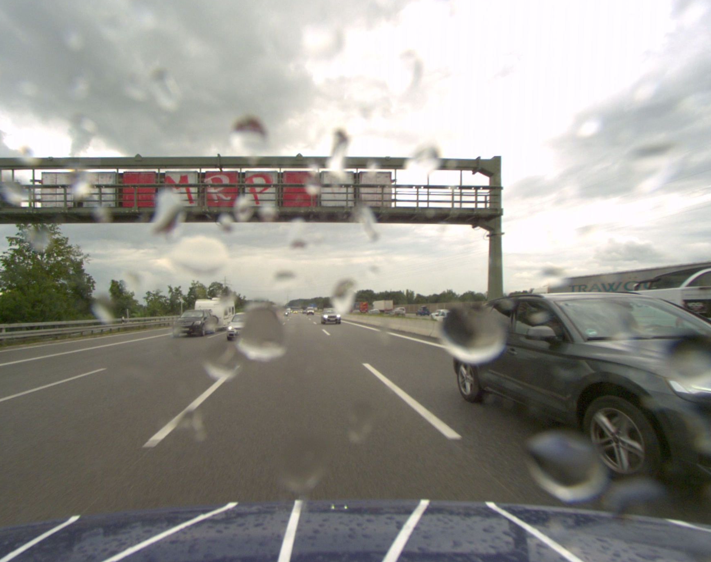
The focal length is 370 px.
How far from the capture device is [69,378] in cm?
860

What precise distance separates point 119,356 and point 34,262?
35.2m

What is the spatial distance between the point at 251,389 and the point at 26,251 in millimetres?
45752

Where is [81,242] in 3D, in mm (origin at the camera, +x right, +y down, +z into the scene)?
(-34087, -4801, 42206)

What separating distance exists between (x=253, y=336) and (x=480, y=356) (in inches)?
576

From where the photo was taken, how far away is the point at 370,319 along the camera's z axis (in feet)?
120

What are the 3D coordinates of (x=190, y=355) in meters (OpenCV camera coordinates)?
(-6.35, 2.82, 13.24)

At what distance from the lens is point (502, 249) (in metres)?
18.2

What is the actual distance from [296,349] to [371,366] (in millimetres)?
5673

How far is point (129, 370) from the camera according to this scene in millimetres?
9675

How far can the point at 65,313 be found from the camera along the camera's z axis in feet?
126

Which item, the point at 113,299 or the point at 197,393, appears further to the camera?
the point at 113,299

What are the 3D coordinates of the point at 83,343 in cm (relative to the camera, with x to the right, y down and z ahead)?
(-1516, 344, 1846)

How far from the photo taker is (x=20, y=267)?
117 feet

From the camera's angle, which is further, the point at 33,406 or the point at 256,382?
the point at 256,382

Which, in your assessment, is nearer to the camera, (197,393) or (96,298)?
(197,393)

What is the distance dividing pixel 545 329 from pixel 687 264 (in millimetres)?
20830

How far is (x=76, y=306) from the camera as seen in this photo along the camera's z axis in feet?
157

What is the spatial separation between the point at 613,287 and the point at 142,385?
95.2ft

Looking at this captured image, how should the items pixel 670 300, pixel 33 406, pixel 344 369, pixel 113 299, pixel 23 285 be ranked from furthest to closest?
pixel 113 299
pixel 23 285
pixel 670 300
pixel 344 369
pixel 33 406

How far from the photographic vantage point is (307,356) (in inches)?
492

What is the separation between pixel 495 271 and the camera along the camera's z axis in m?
18.3

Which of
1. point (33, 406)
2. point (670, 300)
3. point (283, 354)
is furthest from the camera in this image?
point (670, 300)
